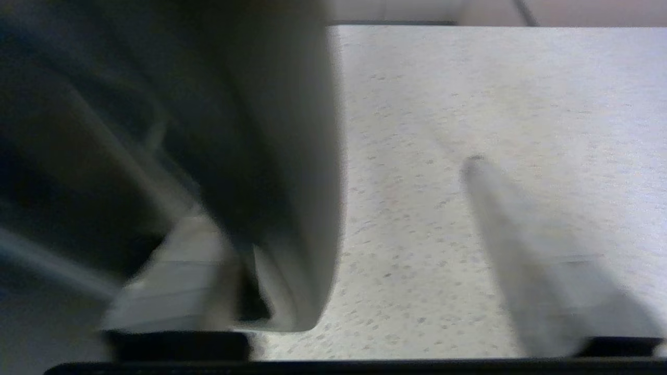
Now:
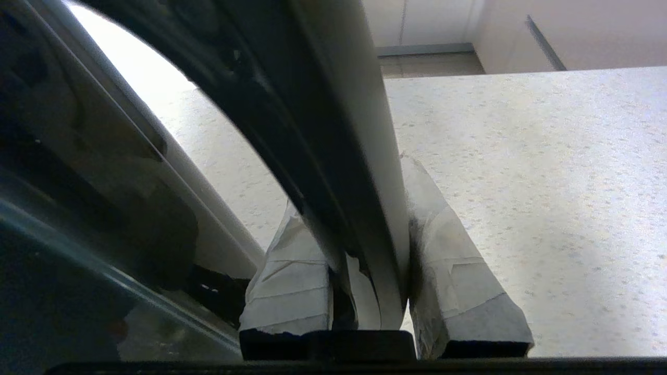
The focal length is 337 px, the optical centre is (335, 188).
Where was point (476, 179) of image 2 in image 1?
[456, 144]
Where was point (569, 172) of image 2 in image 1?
[566, 139]
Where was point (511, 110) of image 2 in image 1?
[501, 66]
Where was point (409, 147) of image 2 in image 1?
[377, 102]
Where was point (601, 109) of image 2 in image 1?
[602, 70]
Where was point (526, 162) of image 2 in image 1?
[516, 126]
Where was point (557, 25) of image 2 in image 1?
[543, 2]
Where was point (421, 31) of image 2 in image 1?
[403, 5]
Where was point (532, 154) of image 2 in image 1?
[524, 118]
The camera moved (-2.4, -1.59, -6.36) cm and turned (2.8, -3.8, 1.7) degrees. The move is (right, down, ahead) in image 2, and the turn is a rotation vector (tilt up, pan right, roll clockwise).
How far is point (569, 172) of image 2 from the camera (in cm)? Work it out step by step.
Same point in image 1: (566, 139)
Lens distortion: small
Without the rotation = (566, 139) rotated by (-2.8, 3.8, -1.7) degrees = (597, 146)
Parallax in x = 597 - 569 = 28 px
Pixels from centre = 597 - 335 = 262 px
Depth = (focal length * move right - pixels from centre * move ahead) / parallax = (337 * (-2.4) - 262 * (-6.36)) / 28 = (-808.8 - (-1666.32)) / 28 = 857.52 / 28 = 30.6 cm
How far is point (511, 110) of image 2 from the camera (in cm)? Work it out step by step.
Same point in image 1: (501, 66)
Lens distortion: small
Without the rotation = (501, 66) rotated by (-2.8, 3.8, -1.7) degrees = (523, 75)
Parallax in y = 75 - 110 = -35 px
Pixels from centre = 75 - 188 = -113 px
Depth = (focal length * move down - pixels from centre * move ahead) / parallax = (337 * (-1.59) - (-113) * (-6.36)) / (-35) = (-535.83 - 718.68) / (-35) = -1254.51 / (-35) = 35.8 cm
